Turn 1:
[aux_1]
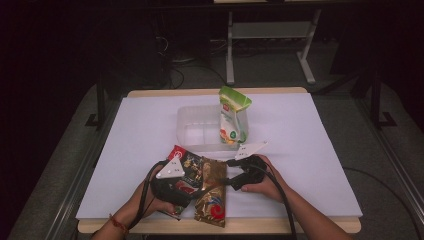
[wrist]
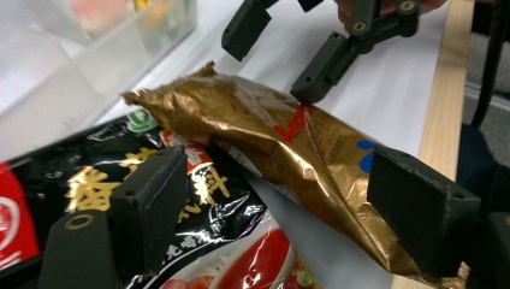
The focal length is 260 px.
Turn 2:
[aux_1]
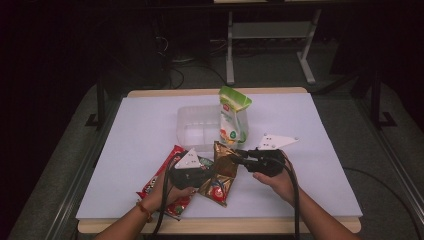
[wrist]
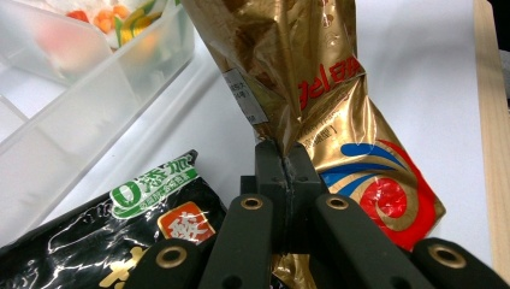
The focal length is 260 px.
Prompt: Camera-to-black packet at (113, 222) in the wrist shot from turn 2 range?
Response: 101 mm

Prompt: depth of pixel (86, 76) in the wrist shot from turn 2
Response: 125 mm

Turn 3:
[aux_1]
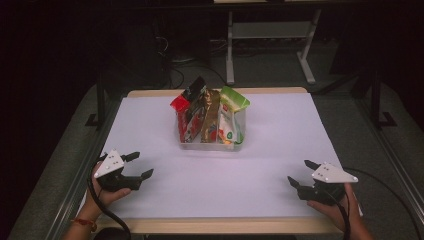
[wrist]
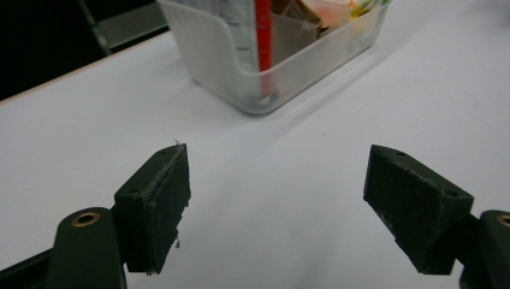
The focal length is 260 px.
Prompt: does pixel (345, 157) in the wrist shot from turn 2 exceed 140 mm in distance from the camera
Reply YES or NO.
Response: NO

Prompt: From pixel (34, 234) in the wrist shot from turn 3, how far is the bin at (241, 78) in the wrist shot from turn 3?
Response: 195 mm

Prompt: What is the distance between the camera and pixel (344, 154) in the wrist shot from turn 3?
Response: 212 mm

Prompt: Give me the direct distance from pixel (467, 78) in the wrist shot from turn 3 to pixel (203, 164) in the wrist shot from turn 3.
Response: 281 mm

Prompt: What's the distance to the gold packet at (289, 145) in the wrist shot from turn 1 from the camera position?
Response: 119 mm

